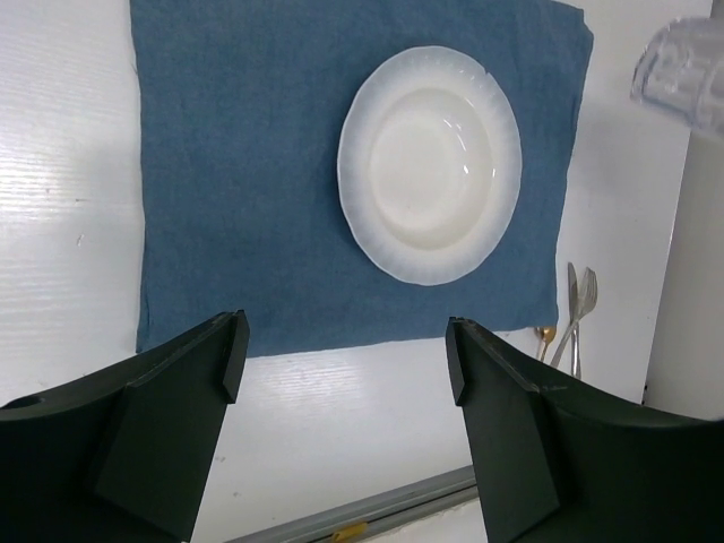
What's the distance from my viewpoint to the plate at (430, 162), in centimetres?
43
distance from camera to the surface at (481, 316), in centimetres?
51
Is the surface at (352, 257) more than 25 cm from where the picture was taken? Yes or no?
Yes
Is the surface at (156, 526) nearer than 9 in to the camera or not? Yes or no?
Yes
